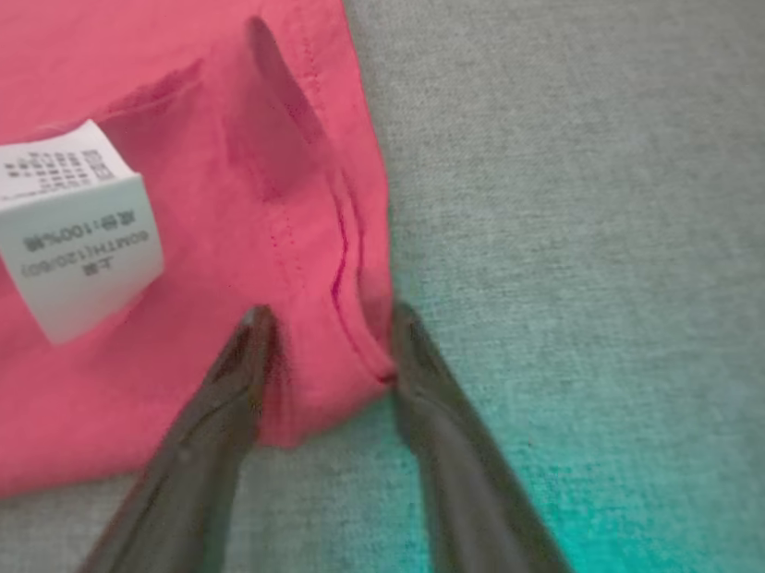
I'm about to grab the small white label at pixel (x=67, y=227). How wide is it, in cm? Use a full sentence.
To grasp the small white label at pixel (x=67, y=227), the gripper must open about 2.9 centimetres.
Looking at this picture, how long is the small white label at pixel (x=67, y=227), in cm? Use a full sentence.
The estimated length of the small white label at pixel (x=67, y=227) is 4.1 centimetres.
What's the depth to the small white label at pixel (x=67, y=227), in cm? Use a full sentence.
Looking through the camera, the small white label at pixel (x=67, y=227) is about 8.5 centimetres away.
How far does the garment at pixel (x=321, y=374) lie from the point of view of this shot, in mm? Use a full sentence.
The distance from the camera to the garment at pixel (x=321, y=374) is 95 millimetres.
